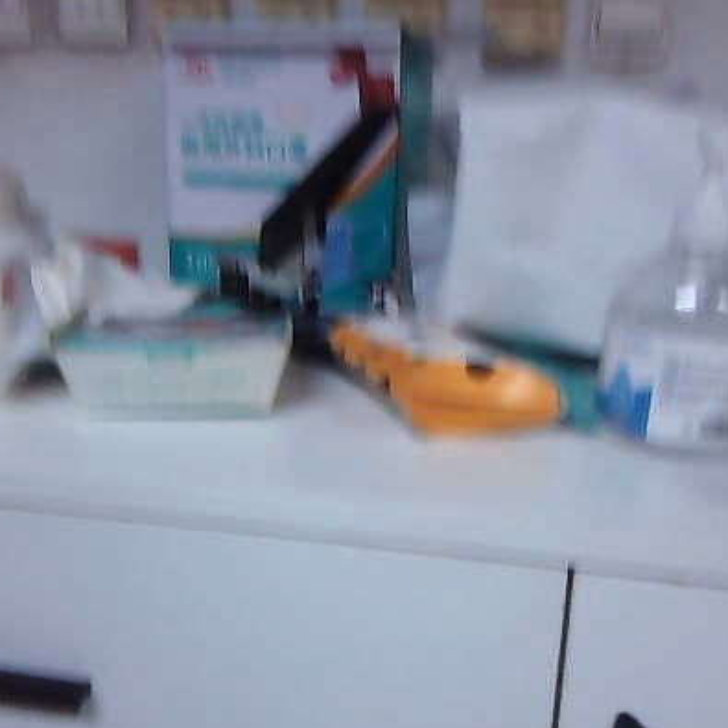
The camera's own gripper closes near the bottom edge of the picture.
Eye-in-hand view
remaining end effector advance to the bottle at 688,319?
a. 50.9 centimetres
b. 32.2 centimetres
b
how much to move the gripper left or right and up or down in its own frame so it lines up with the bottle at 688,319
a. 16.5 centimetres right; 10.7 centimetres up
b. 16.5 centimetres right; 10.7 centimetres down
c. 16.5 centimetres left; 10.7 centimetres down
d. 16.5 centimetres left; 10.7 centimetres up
b
